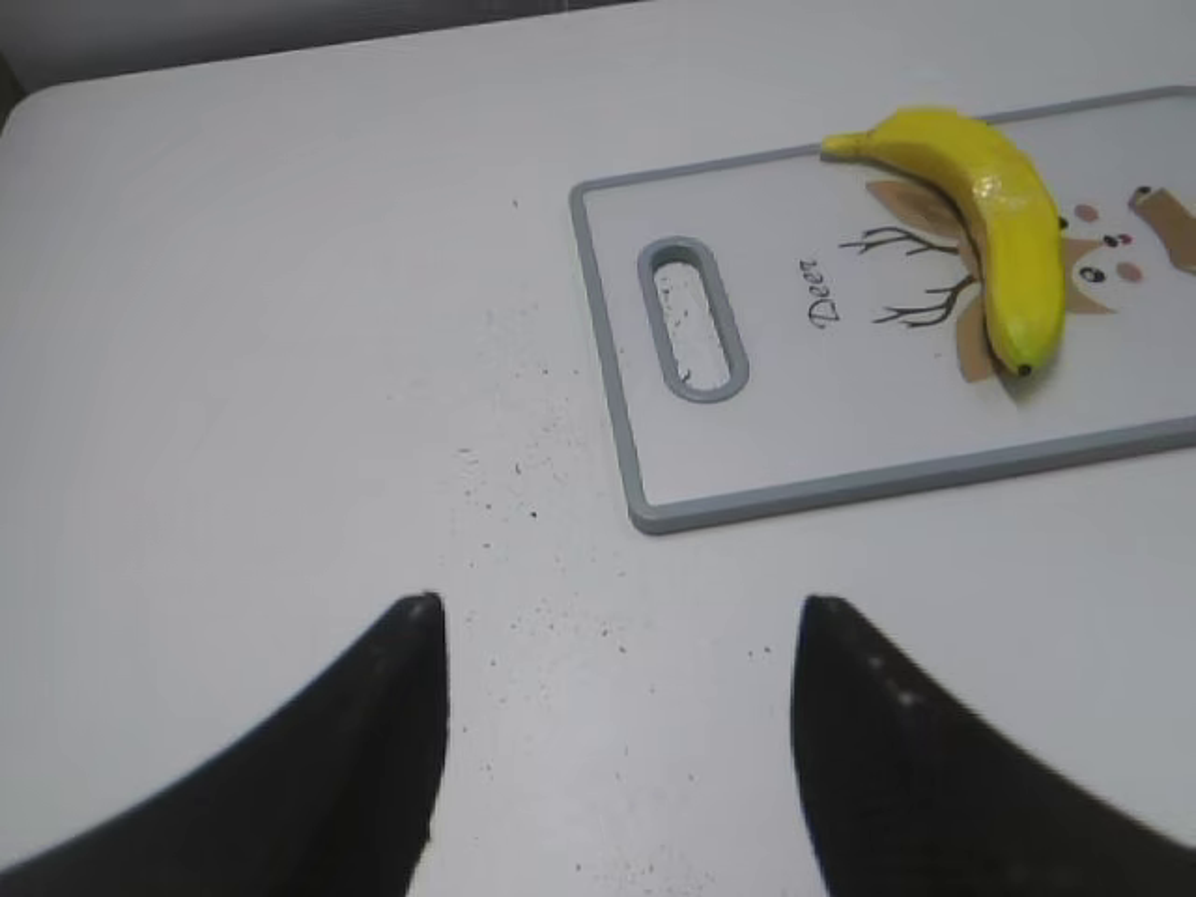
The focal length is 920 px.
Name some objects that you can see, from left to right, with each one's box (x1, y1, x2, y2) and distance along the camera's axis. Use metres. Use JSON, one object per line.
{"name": "white cutting board", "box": [572, 88, 1196, 533], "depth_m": 0.409}
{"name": "yellow banana", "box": [822, 107, 1065, 376], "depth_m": 0.426}

